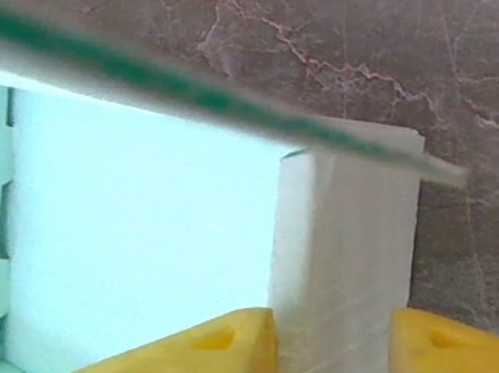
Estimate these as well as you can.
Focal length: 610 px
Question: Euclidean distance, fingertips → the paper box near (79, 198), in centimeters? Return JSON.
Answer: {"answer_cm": 11.4}

